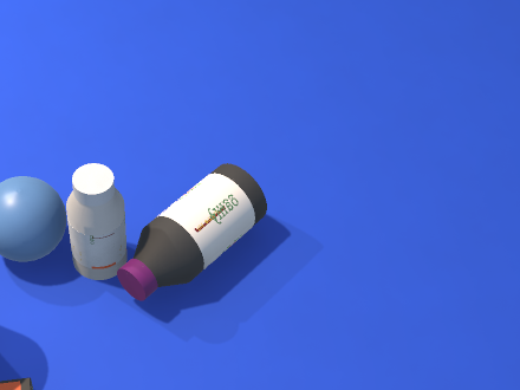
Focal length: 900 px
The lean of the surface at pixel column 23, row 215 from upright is 54 degrees.
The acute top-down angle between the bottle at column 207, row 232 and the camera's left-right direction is 50 degrees.
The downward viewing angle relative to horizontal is 49 degrees.
